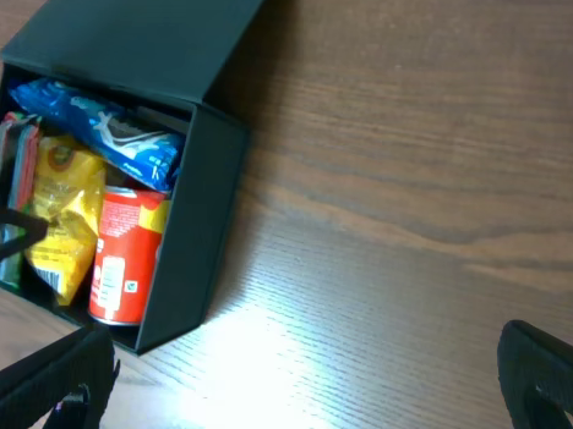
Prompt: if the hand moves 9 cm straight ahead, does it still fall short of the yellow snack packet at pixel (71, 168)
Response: yes

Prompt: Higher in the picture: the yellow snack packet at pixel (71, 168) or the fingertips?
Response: the yellow snack packet at pixel (71, 168)

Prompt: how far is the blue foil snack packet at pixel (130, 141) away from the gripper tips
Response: about 0.233 m

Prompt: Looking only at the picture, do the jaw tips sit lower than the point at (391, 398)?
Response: no

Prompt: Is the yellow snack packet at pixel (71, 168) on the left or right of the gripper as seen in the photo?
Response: left

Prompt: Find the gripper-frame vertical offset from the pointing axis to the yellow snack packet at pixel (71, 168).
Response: 0.026 m down

